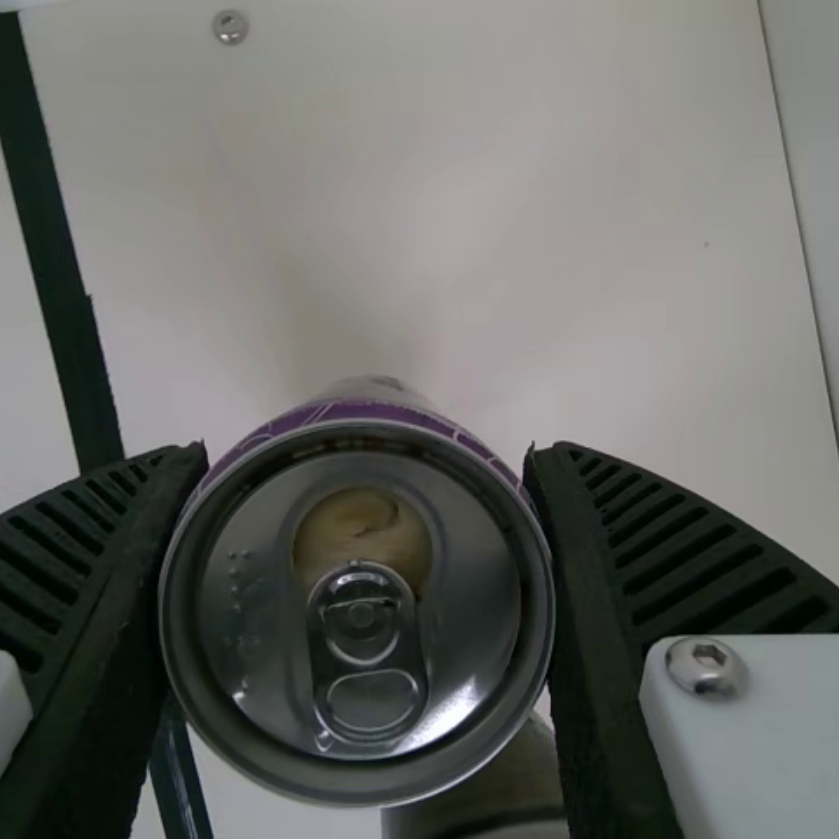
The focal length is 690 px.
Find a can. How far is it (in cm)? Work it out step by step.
Pixel: (357, 593)
Edge pixels: (237, 769), (481, 443)
Span in pixels = √((481 − 237)² + (769 − 443)²) = 407 px
True span ≈ 5.5 cm
Distance from the camera = focal length × true span ÷ span in pixels = 690 × 5.5 ÷ 407 = 9.3 cm
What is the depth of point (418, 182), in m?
0.281
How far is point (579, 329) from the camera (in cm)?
28.9
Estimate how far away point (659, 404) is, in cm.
29.3
